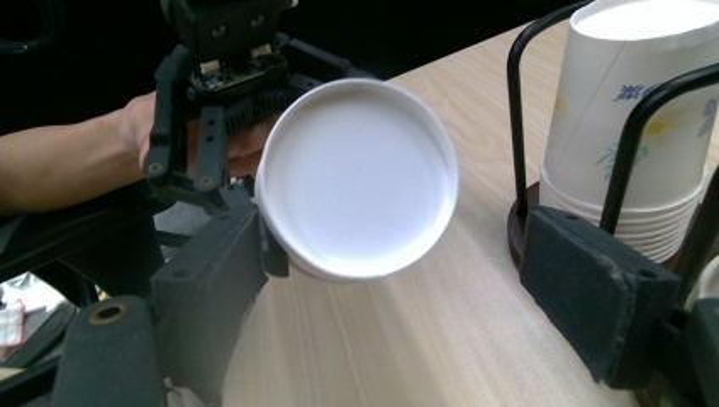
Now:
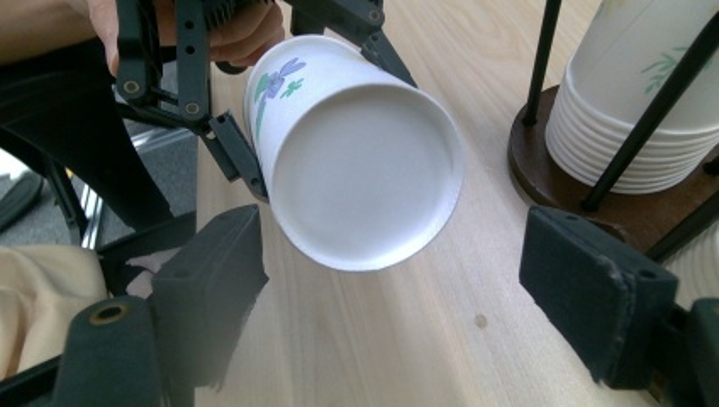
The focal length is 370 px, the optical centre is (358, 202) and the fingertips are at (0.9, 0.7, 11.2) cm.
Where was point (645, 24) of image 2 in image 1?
[585, 128]
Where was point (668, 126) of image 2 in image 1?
[635, 204]
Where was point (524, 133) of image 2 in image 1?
[520, 223]
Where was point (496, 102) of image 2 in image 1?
[491, 199]
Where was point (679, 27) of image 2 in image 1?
[610, 129]
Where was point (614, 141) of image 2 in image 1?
[594, 222]
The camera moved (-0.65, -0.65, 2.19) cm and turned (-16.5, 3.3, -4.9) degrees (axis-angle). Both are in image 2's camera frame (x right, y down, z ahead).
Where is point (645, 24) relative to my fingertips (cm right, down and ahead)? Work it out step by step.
Match in image 1: (585, 128)
Lens distortion: small
With the camera's turn undone = (585, 128) rotated by (16.5, -3.3, 4.9) degrees = (587, 33)
Parallax in x = 587 − 645 = -58 px
Pixels from centre = 587 − 358 = 229 px
Depth = (focal length × move right − pixels from centre × move ahead) / parallax = (370 × (-0.65) − 229 × 2.19) / (-58) = (-240.5 − 501.51) / (-58) = -742.01 / (-58) = 12.8 cm
Right of the camera = (x − centre x) × depth / focal length = (645 − 358) × 12.8 / 370 = 9.9 cm
Down from the camera = (y − centre y) × depth / focal length = (24 − 202) × 12.8 / 370 = -6.2 cm
Offset = (right, down, depth) − fingertips = (9.9, -6.2, 12.8) − (0.9, 0.7, 11.2) = (9.0, -6.9, 1.6) cm
If I closed now, would that point be between the fingertips? no
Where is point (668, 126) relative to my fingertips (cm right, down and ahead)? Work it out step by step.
Match in image 1: (635, 204)
Lens distortion: small
With the camera's turn undone = (635, 204) rotated by (16.5, -3.3, 4.9) degrees = (614, 120)
Parallax in x = 614 − 668 = -54 px
Pixels from centre = 614 − 358 = 256 px
Depth = (focal length × move right − pixels from centre × move ahead) / parallax = (370 × (-0.65) − 256 × 2.19) / (-54) = (-240.5 − 560.64) / (-54) = -801.14 / (-54) = 14.8 cm
Right of the camera ≈ 12.6 cm
Down from the camera ≈ -3.1 cm
Offset = (right, down, depth) − fingertips = (12.6, -3.1, 14.8) − (0.9, 0.7, 11.2) = (11.7, -3.8, 3.6) cm
If I closed now, would that point be between the fingertips? no
